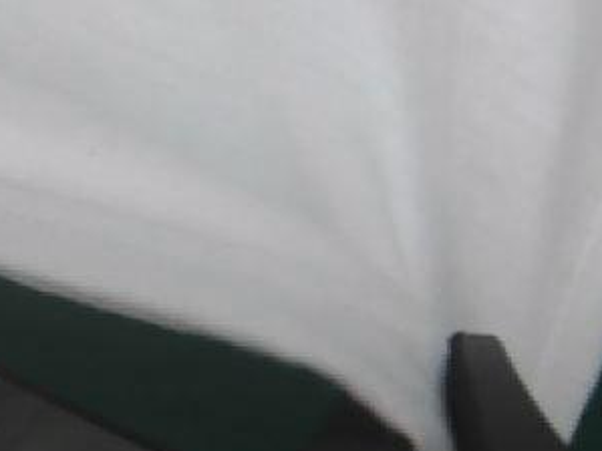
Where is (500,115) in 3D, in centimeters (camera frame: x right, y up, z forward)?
(3.5, 1.9, 17.2)

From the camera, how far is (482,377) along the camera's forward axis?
0.104 meters

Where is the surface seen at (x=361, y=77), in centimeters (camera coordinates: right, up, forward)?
(1.1, 2.7, 18.3)

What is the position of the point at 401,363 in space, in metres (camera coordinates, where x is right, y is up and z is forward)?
(0.011, -0.015, 0.109)

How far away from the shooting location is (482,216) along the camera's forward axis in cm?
17.2

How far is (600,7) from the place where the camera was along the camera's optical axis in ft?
0.549

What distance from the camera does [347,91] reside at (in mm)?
183

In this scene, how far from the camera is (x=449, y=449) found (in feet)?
0.330

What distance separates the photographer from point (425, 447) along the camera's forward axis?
102 millimetres

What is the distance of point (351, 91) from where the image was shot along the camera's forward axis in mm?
183

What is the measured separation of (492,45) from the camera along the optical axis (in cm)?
17.2

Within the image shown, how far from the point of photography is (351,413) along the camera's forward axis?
0.324ft

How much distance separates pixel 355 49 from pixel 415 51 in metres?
0.012

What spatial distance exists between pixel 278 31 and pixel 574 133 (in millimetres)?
59
